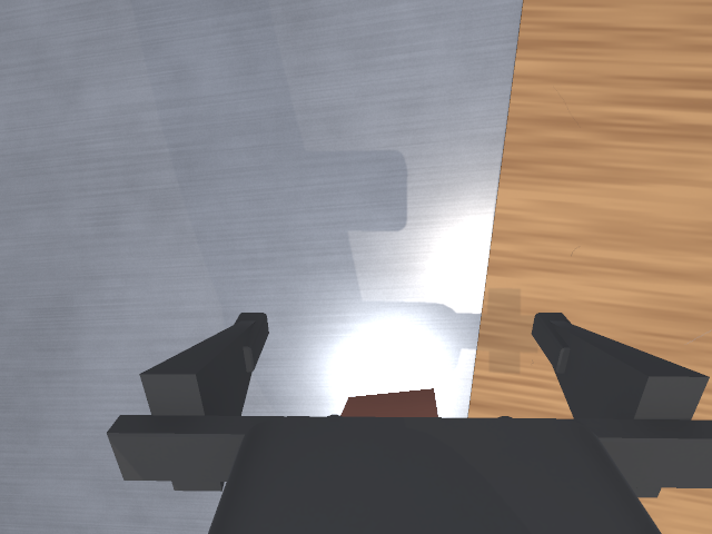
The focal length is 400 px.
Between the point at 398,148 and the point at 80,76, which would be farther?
the point at 80,76

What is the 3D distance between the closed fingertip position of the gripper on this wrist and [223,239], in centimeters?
10.0

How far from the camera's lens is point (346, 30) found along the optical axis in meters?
0.172

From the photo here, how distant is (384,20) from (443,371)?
0.505ft

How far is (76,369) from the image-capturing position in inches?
8.03

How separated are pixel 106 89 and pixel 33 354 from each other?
0.141m

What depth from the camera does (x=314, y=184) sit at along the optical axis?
0.179m

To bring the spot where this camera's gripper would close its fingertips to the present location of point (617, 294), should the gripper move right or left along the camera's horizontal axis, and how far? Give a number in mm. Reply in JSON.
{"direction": "right", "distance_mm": 92}

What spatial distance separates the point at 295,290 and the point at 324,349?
0.030m

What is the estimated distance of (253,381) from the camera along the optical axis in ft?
0.622

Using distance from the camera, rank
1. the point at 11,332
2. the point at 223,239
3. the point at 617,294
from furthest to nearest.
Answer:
the point at 11,332
the point at 223,239
the point at 617,294

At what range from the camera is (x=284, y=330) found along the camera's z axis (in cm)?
18.5

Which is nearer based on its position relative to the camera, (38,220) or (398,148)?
(398,148)

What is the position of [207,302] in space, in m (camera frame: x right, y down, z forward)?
(-0.071, 0.017, 0.190)

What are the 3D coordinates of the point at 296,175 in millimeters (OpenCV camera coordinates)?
(-27, -42, 180)

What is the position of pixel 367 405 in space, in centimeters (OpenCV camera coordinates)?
(0.5, 5.9, 16.8)

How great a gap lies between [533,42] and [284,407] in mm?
191

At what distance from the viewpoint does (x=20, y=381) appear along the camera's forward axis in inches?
8.25

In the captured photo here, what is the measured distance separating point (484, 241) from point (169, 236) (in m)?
0.146

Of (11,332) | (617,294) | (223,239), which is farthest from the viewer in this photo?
(11,332)

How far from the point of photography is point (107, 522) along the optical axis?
0.207 metres

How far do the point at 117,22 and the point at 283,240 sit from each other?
13.1 cm

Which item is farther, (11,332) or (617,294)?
(11,332)

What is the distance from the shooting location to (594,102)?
158mm

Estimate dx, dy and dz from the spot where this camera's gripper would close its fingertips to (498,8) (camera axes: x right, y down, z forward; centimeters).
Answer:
(4.4, -12.5, 3.0)

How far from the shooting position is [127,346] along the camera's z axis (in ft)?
0.651
